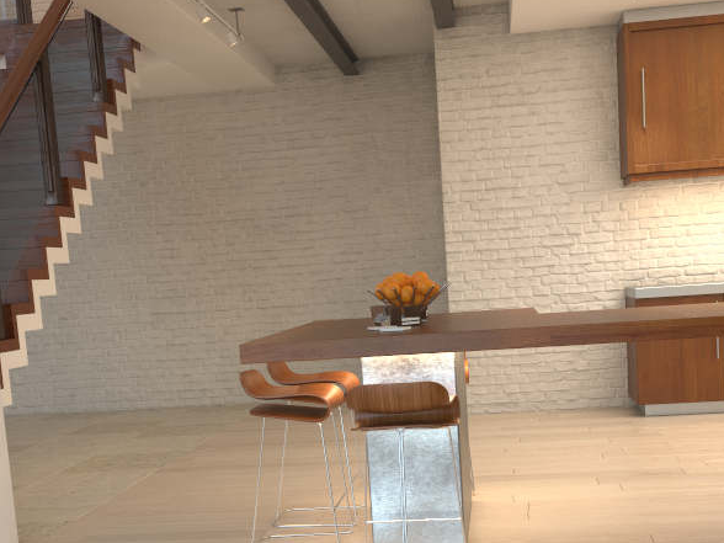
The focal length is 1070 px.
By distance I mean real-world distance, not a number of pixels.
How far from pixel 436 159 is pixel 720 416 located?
3.68 m

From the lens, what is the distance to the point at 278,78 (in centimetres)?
1004

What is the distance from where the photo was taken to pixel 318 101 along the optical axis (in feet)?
32.8

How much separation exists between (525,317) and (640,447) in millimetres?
2230

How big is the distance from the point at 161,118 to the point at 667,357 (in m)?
5.18

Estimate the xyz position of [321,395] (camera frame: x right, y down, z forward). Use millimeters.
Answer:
(-167, 518, 4447)

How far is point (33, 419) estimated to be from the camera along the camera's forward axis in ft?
32.7

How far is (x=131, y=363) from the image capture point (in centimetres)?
1024

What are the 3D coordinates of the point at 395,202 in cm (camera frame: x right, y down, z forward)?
(31, -61, 991)

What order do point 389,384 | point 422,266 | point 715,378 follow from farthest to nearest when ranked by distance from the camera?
point 422,266 > point 715,378 > point 389,384

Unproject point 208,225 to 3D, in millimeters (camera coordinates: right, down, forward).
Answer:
(-1422, -406, 10127)

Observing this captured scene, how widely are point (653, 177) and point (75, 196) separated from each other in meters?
3.93

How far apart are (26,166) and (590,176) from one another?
4.06 m

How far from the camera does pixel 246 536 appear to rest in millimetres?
4762

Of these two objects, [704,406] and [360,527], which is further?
[704,406]

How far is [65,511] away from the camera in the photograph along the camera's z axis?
5583 millimetres

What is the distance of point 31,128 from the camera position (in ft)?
21.5

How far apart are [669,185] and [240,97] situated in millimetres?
4015

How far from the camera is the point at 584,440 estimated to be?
6.77 metres

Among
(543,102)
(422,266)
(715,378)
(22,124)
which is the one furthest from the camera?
(422,266)

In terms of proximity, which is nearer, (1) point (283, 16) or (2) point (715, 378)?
(2) point (715, 378)

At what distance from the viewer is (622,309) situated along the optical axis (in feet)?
15.2

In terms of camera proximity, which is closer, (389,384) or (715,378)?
(389,384)
